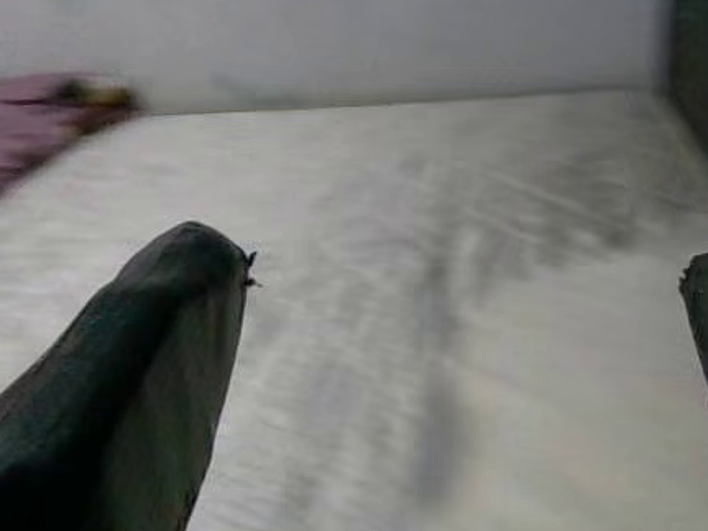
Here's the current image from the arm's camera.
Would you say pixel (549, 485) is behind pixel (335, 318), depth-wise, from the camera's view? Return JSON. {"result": false}
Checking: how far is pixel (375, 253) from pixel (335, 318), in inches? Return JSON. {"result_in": 5.0}
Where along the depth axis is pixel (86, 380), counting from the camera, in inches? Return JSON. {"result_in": 2.5}
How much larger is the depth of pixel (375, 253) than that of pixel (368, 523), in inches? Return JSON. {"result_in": 12.4}
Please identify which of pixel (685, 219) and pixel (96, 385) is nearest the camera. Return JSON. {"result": "pixel (96, 385)"}
